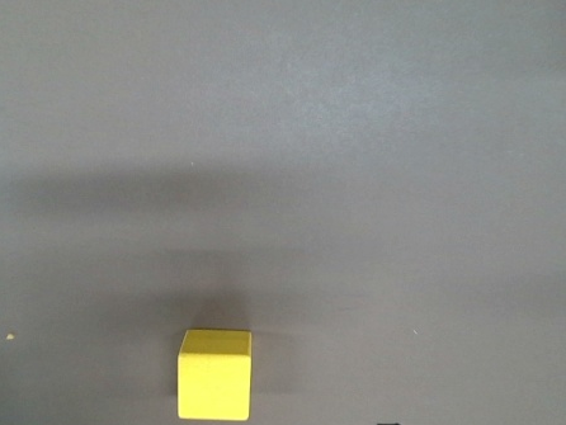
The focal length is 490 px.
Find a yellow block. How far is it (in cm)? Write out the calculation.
Pixel: (213, 377)
Endpoints: (214, 329), (214, 420)
Apparent span = 420 - 329 = 91 px
Actual span: about 6.5 cm
Depth = focal length * actual span / apparent span = 490 * 6.5 / 91 = 35.0 cm
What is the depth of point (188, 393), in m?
0.336
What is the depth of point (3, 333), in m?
0.375
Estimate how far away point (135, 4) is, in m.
0.319
